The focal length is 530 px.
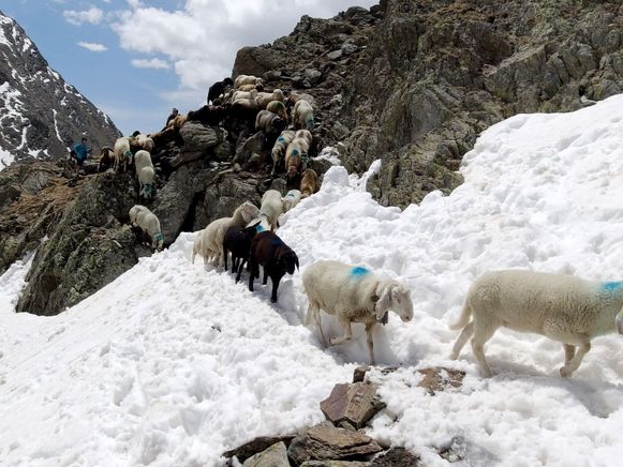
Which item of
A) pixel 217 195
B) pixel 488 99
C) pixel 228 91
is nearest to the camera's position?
pixel 488 99

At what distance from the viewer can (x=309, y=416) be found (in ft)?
20.4

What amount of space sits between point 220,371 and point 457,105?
35.3 ft

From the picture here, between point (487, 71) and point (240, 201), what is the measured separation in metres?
9.20

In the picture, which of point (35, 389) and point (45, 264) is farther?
point (45, 264)

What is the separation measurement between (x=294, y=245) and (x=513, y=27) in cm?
1131

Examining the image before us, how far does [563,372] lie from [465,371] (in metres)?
1.08

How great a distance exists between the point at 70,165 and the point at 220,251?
2190 cm

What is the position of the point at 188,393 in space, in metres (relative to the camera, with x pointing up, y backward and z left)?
(-2.33, -7.56, 1.79)

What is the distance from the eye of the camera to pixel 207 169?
822 inches

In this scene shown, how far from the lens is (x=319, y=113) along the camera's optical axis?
77.6ft

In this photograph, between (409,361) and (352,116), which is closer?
(409,361)

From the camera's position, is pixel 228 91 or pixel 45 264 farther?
pixel 228 91

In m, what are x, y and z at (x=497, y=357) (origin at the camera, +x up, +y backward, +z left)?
(-1.61, -6.96, -2.40)

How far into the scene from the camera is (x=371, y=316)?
7669mm

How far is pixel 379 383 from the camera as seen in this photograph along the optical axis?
635 cm

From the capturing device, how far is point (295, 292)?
986 centimetres

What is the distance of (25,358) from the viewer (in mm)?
13339

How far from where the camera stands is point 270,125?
21052 mm

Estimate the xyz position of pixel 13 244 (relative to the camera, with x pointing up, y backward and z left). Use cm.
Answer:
(-52, -2387, 1391)

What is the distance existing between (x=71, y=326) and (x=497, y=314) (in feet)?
39.7

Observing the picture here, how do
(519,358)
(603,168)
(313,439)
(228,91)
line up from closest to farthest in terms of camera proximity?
(313,439)
(519,358)
(603,168)
(228,91)

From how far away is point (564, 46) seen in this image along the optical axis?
1472 cm
